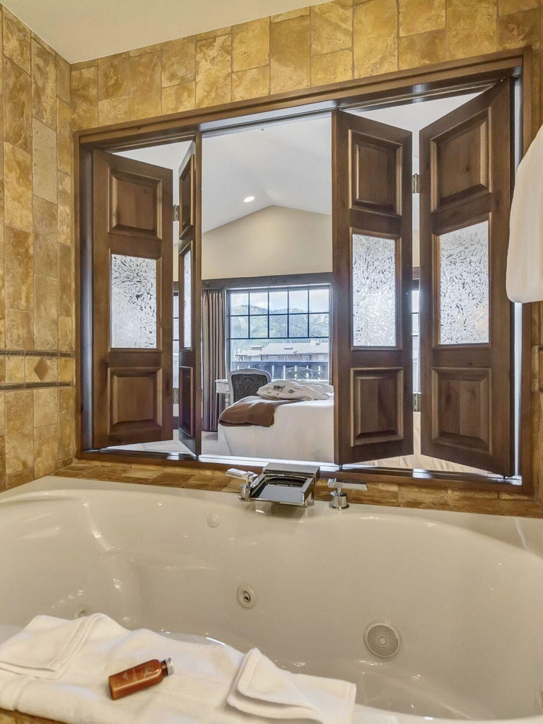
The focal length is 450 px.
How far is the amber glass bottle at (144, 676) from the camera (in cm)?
70.1
